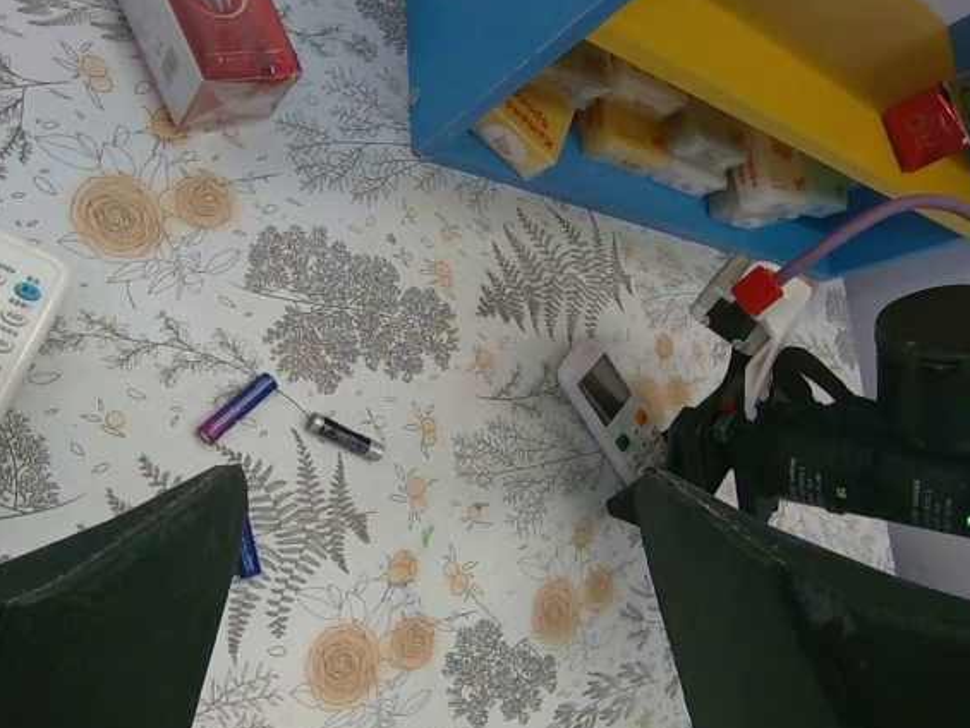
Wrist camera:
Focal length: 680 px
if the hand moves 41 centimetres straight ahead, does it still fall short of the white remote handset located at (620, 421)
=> No
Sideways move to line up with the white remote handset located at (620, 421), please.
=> Right: 11.7 centimetres
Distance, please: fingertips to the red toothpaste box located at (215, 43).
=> 25.3 centimetres
